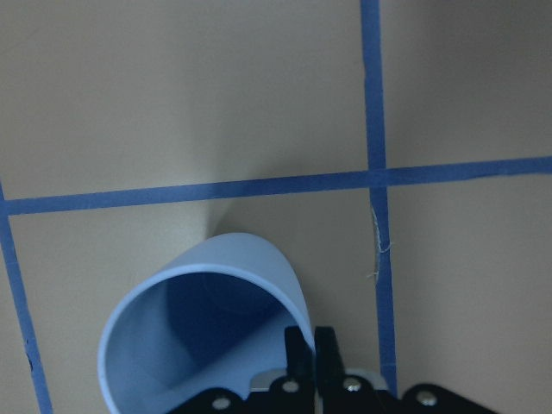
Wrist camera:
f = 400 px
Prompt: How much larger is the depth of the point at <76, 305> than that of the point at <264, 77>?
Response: 4.2 centimetres.

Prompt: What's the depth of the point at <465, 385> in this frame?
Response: 26.1 centimetres.

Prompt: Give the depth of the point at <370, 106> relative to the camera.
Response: 23.2 centimetres.

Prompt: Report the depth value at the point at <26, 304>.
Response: 28.3 centimetres.

